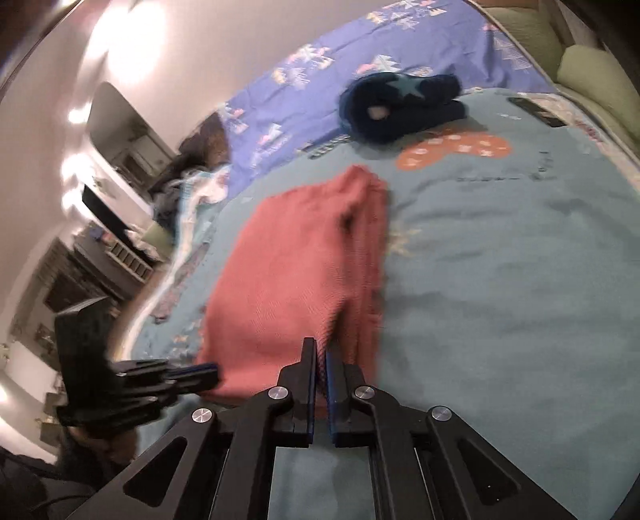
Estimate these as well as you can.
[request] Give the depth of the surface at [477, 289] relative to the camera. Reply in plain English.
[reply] Looks like 13 cm.
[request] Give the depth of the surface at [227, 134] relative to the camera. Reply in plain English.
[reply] Looks like 118 cm.
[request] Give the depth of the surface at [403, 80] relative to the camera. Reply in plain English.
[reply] Looks like 25 cm.
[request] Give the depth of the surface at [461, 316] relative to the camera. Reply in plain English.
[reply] Looks like 13 cm.
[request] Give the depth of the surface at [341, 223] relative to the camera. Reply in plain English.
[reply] Looks like 18 cm.
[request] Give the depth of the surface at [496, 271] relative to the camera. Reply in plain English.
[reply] Looks like 13 cm.
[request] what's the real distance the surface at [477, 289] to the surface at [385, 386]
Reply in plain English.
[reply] Looks like 8 cm.
